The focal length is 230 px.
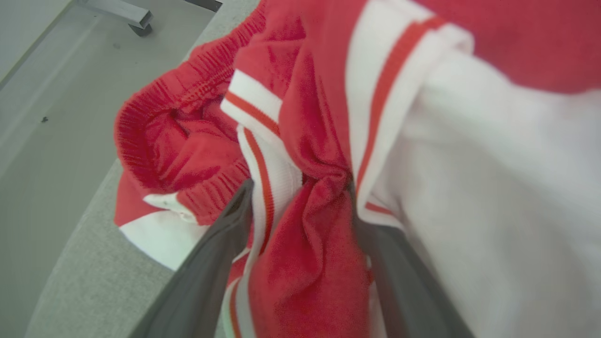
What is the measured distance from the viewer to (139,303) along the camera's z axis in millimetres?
117

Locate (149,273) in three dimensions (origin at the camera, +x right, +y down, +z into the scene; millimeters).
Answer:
(-84, 52, 123)

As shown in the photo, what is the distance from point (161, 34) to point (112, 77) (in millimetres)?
191

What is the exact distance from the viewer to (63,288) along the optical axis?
122 millimetres

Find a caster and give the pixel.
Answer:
[142,31]

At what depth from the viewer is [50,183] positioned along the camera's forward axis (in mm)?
531

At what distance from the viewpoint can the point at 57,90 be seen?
609 millimetres

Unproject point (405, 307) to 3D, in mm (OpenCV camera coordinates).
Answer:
(28, 35, 61)

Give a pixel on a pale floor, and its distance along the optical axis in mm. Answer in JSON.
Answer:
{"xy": [70, 94], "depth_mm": 607}

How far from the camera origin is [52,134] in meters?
0.582

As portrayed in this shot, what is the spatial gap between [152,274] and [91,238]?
47 millimetres

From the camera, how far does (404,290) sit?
0.209ft

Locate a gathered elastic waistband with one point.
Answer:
[141, 122]

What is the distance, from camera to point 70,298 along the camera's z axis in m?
0.119

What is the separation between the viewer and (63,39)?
0.620 metres
